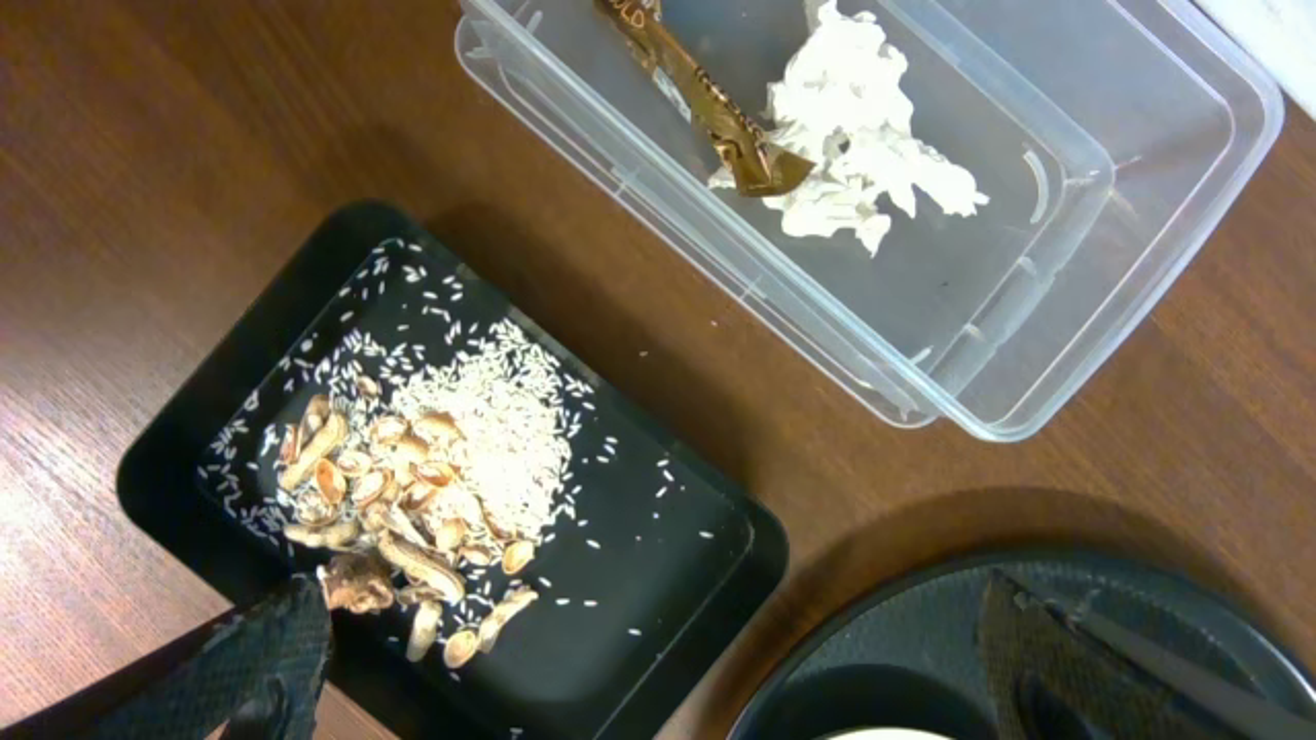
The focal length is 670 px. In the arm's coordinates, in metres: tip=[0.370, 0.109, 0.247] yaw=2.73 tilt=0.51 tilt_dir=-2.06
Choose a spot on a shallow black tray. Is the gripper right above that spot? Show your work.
Shallow black tray: at (578, 679)
Going straight down, the gripper lands at: (635, 465)
Offset right in the picture ≈ -0.027 m
Offset up in the picture ≈ -0.111 m
Picture right, in the arm's axes = (cos(yaw), sin(yaw)) = (cos(2.73), sin(2.73)) = (-0.916, 0.400)
Picture up, in the arm's axes = (-sin(yaw), cos(yaw)) = (-0.400, -0.916)
Move = offset right × picture right + offset up × picture up = -0.027 × (-0.916, 0.400) + (-0.111) × (-0.400, -0.916) = (0.069, 0.091) m
New position = tip + move = (0.370, 0.109) + (0.069, 0.091) = (0.439, 0.200) m
Distance to move = √(0.069² + 0.091²) = 0.114 m
Lined up (within 0.02 m)? 0.114 ≥ 0.02, so no
